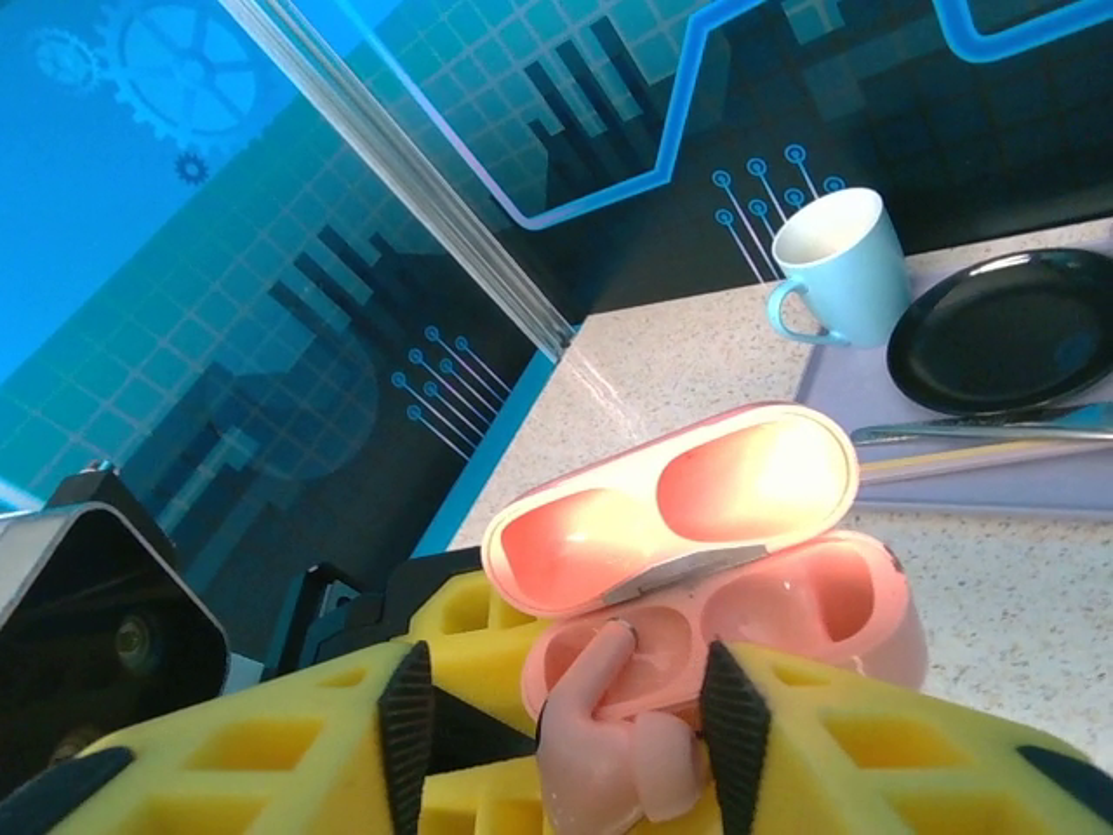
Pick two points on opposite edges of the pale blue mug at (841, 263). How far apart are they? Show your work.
Physical span ≈ 11.7 cm
Opposite edges: (836, 343), (847, 190)
Span in pixels = √((847 − 836)² + (343 − 190)²) = 153 px
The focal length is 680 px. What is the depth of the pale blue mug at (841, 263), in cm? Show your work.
Depth = focal length × physical span / span in pixels = 680 × 11.7 / 153 = 52.0 cm
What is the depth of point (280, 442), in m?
0.71
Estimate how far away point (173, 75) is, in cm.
65.0
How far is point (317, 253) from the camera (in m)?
0.74
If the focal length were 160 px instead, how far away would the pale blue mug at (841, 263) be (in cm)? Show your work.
Depth = focal length × physical span / span in pixels = 160 × 11.7 / 153 = 12.2 cm
